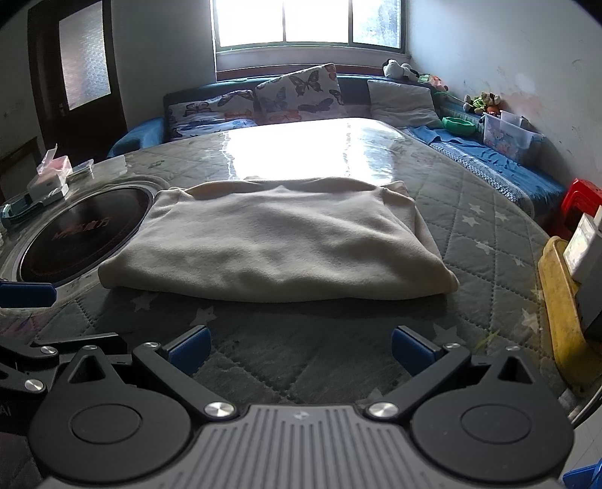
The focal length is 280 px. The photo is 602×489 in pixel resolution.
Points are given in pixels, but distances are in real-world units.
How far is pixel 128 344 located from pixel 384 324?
0.178 m

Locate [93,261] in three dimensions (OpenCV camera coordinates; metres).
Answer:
(-0.224, 0.001, 0.237)

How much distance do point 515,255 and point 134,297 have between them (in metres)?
0.360

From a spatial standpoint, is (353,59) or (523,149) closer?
(523,149)

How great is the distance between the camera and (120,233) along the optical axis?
27.7 cm

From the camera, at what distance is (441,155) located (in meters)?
0.439

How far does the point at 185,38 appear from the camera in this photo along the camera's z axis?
4.732 ft

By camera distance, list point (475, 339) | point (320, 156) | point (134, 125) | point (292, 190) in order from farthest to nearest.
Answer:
1. point (134, 125)
2. point (320, 156)
3. point (292, 190)
4. point (475, 339)

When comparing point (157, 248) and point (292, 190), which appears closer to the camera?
point (157, 248)

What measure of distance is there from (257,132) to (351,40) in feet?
9.086

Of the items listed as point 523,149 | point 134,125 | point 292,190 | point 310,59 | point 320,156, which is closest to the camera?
point 292,190

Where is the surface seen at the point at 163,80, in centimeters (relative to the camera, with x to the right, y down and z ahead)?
(-104.2, -135.8, 158.2)

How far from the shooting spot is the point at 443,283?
0.561 ft

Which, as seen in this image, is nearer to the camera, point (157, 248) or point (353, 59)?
point (157, 248)

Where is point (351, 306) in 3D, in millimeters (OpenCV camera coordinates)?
(34, 32, 188)

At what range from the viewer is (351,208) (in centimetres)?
24.2

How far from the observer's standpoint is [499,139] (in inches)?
56.80

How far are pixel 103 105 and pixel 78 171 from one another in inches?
79.88

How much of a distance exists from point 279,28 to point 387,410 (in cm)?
311.8

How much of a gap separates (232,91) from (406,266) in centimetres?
204.1

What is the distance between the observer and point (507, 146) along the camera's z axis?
139.4cm

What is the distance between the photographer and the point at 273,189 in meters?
0.276

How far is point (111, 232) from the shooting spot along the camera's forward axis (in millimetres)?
281
